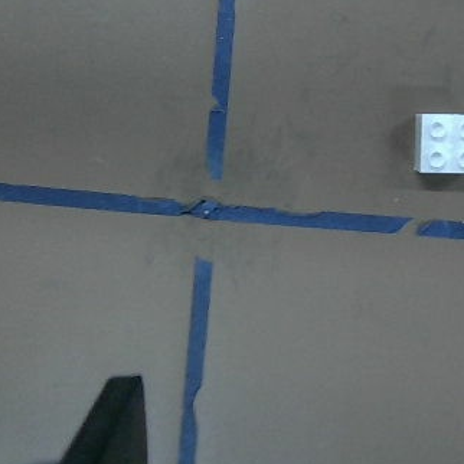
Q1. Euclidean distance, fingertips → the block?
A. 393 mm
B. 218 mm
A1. B

